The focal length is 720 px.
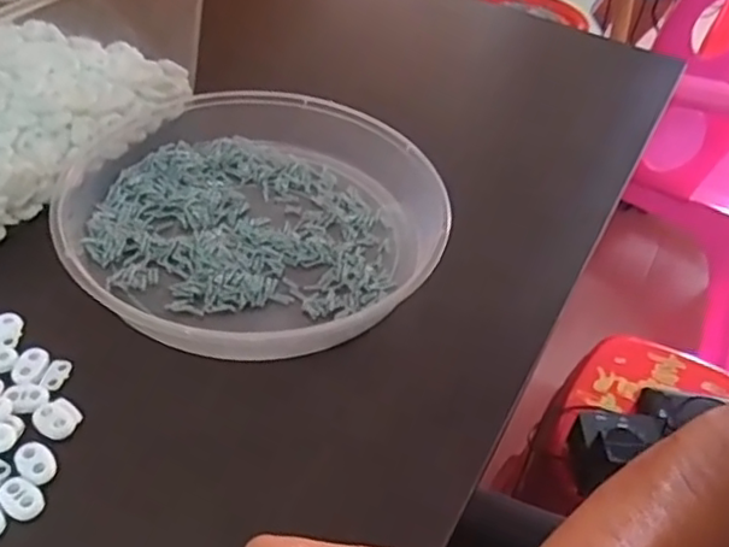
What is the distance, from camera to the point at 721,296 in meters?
1.271

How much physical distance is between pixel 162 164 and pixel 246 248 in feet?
0.335

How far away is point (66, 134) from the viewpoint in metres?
0.476

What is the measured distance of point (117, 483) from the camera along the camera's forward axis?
0.371 m

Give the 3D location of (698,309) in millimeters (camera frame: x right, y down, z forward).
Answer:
(751, 80, 1631)

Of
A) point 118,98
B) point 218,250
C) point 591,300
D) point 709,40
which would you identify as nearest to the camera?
point 218,250

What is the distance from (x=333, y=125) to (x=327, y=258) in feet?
0.410

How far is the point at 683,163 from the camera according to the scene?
42.32 inches

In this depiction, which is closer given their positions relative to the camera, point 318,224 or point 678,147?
point 318,224

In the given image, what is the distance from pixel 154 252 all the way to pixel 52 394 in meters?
0.115

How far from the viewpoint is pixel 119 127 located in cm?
49.6

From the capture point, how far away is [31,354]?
0.383 m

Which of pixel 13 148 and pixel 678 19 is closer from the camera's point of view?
pixel 13 148

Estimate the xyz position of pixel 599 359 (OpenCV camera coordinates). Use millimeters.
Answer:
(275, 101, 847)

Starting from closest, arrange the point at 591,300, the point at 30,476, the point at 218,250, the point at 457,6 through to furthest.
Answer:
the point at 30,476 < the point at 218,250 < the point at 457,6 < the point at 591,300

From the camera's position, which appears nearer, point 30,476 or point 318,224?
point 30,476

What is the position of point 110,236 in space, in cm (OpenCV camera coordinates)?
(-15.8, -2.3, 45.2)

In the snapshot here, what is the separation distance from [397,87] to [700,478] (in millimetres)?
638

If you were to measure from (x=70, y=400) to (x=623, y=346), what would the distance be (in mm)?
676

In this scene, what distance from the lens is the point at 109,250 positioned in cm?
44.7

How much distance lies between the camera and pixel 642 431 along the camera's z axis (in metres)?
0.713

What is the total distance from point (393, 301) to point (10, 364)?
0.206 metres

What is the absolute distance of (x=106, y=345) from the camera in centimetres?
39.1
